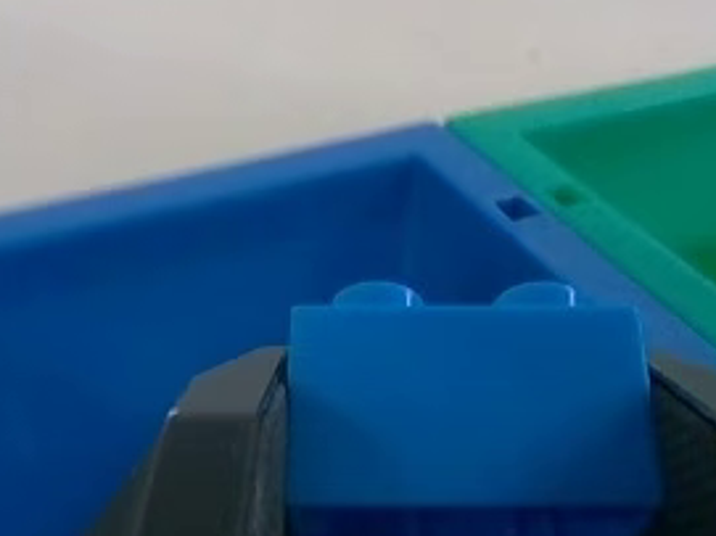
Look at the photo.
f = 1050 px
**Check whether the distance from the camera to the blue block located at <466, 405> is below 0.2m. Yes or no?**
Yes

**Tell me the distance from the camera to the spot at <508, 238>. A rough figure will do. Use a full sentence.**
The z-distance from the camera to the spot at <508, 238> is 0.17m.

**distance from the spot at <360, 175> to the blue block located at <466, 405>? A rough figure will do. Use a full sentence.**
The straight-line distance between the spot at <360, 175> and the blue block located at <466, 405> is 0.09m.

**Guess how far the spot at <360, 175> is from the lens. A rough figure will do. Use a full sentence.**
From where the picture was taken, the spot at <360, 175> is about 0.18m away.

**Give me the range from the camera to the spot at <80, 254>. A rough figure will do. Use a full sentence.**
The spot at <80, 254> has a depth from the camera of 0.16m.

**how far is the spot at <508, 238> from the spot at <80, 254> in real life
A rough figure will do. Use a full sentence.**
In the real scene, the spot at <80, 254> and the spot at <508, 238> are separated by 0.07m, point to point.

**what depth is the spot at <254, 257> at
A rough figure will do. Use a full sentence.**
From the viewpoint of this photo, the spot at <254, 257> is 0.17m away.

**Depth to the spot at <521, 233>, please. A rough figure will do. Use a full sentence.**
The spot at <521, 233> lies at roughly 0.17m from the camera.

